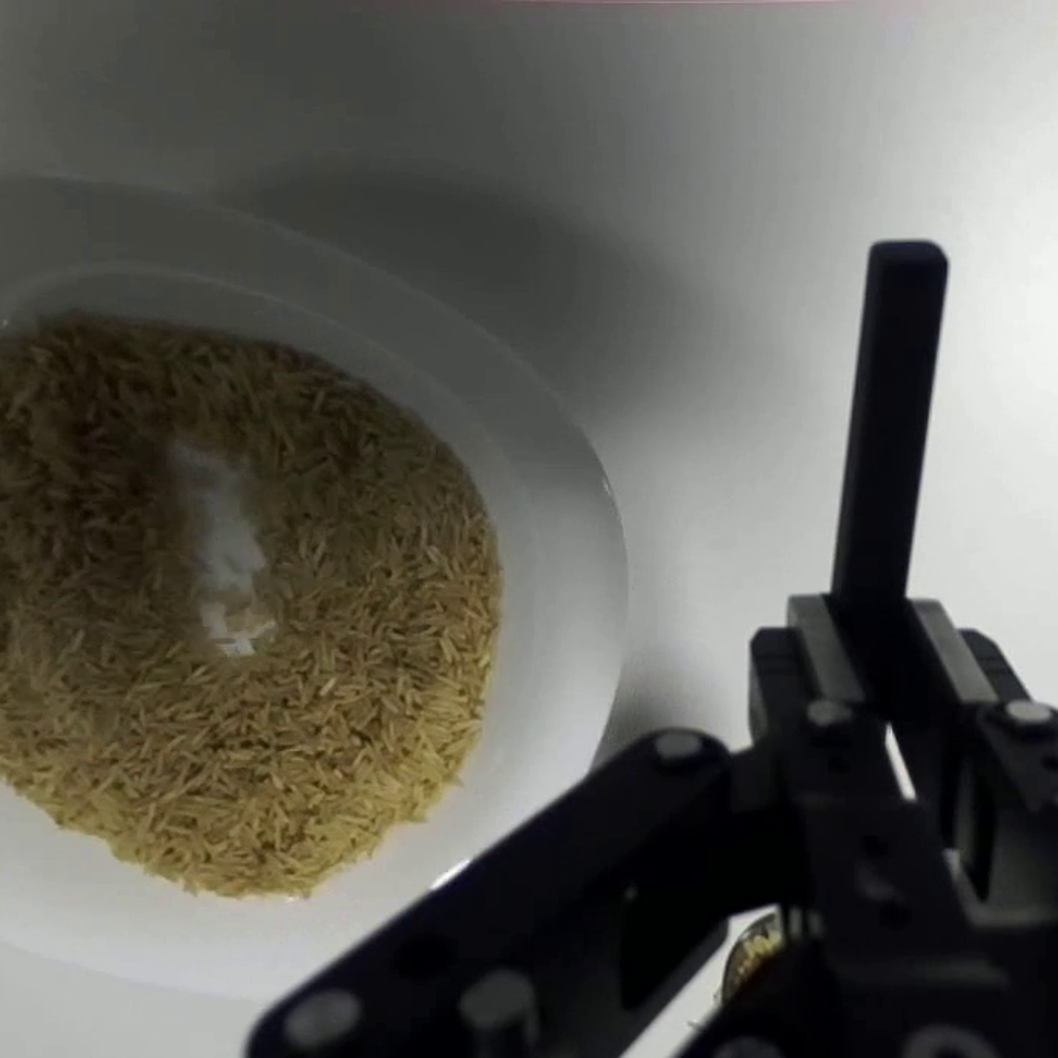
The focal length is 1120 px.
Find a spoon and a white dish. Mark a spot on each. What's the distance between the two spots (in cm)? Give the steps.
Spoon: pixel (894, 423), depth ≈ 15.8 cm
White dish: pixel (550, 616), depth ≈ 30.1 cm
Gap in the image plane ≈ 7.5 cm
Depth gap = 30.1 − 15.8 = 14.3 cm
Straight-line distance = √(gap in the image plane² + depth gap²) = √(7.5² + 14.3²) = 16.1 cm
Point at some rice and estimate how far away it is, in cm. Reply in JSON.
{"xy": [343, 691], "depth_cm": 30.9}
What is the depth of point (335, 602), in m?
0.303
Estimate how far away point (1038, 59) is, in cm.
27.3
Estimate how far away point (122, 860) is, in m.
0.315
